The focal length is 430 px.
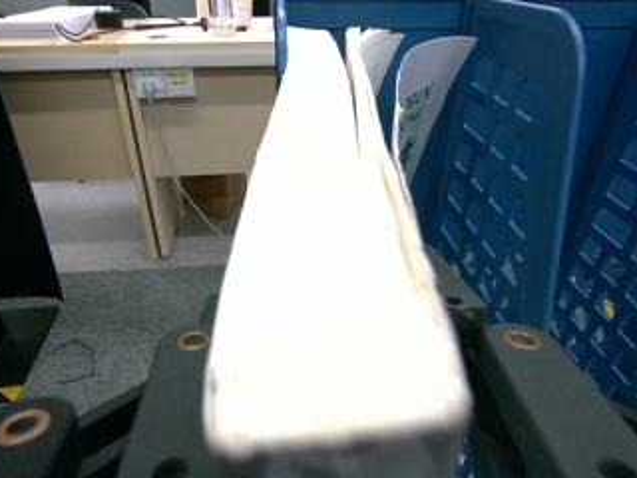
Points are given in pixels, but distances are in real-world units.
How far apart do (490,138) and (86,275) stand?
1.581 meters

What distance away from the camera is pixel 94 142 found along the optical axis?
1.297 m

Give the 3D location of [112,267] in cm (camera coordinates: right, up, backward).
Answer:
(-74.6, -10.4, -152.1)

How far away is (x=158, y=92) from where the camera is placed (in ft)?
4.052

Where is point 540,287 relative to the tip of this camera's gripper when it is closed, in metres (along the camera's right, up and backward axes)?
(0.068, -0.008, -0.028)

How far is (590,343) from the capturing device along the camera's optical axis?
0.239 meters

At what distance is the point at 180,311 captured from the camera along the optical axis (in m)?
1.348

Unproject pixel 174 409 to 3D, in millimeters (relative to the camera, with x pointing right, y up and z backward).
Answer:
(-21, -25, -63)

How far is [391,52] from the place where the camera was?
0.192 metres

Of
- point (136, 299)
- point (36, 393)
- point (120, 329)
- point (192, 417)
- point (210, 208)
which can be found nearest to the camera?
point (192, 417)

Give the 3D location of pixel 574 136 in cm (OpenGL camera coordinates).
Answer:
(7.4, 3.0, -12.9)

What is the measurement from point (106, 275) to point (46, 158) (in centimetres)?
43.5

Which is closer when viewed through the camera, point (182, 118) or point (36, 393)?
point (36, 393)

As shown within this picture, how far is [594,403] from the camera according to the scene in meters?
0.064

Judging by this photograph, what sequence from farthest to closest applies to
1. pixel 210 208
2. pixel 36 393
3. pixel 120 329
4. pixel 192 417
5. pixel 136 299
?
pixel 210 208, pixel 136 299, pixel 120 329, pixel 36 393, pixel 192 417

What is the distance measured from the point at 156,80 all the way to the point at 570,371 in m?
1.339

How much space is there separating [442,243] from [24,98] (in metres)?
1.383

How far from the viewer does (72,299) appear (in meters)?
1.368

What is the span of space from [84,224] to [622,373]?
75.48 inches

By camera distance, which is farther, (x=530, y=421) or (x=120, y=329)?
(x=120, y=329)

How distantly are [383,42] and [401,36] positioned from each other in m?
0.012

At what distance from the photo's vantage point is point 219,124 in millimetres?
1326

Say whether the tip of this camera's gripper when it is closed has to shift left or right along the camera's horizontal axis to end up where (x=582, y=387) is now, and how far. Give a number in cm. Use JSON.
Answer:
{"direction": "right", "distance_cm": 3.6}

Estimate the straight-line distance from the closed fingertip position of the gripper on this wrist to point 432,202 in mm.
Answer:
136

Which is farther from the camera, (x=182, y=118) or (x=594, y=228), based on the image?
(x=182, y=118)

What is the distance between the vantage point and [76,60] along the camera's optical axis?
1.145 meters

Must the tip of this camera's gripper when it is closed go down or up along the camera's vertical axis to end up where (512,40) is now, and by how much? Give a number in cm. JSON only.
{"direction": "up", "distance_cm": 7.8}
